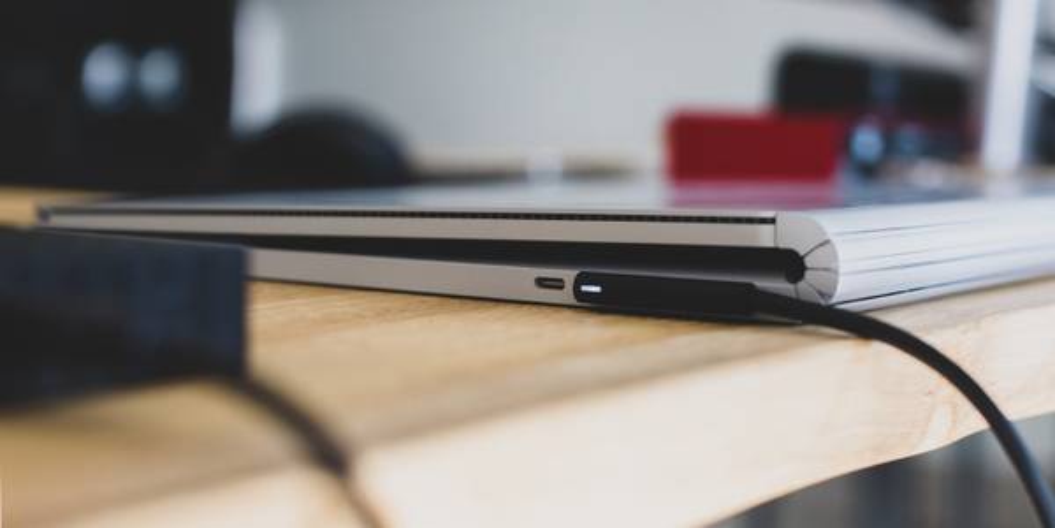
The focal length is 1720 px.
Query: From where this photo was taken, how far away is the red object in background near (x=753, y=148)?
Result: Around 1.23 m.
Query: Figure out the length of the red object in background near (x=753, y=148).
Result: 0.12 m end to end.
